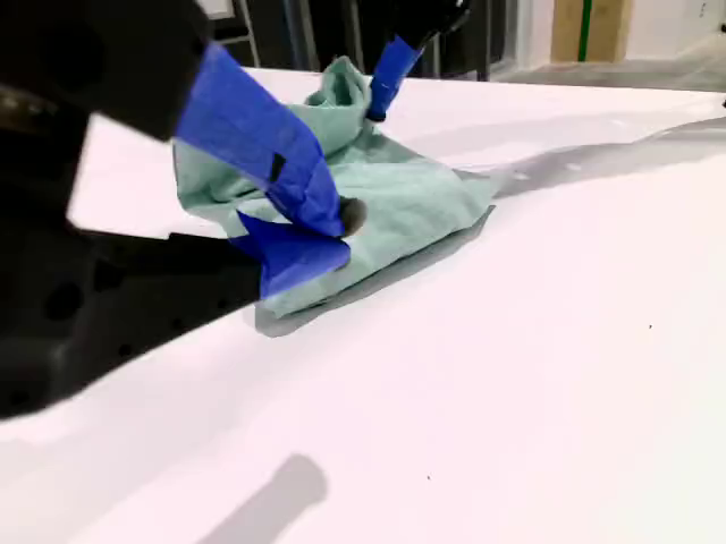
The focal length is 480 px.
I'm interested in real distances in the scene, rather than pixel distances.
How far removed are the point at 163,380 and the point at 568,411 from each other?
0.134 m

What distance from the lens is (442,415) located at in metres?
0.149

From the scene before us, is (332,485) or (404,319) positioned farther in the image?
(404,319)

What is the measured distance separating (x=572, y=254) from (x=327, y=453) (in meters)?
0.146

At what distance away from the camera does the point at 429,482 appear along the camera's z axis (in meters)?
0.130

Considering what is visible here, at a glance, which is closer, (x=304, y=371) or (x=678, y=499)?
(x=678, y=499)

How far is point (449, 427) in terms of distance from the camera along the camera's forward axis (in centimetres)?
14.5

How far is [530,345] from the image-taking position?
17.3 cm

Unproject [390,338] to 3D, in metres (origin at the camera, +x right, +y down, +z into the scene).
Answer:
(0.001, 0.031, 0.182)

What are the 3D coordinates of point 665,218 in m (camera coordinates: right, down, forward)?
(0.137, -0.024, 0.246)

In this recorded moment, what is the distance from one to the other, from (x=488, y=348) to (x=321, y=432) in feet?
0.214

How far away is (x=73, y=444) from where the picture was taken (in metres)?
0.151

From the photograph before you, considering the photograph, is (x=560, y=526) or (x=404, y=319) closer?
(x=560, y=526)

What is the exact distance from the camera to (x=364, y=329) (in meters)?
0.187

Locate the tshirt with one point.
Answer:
(398, 193)

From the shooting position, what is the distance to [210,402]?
0.161 meters

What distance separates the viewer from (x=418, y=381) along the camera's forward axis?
0.162 m
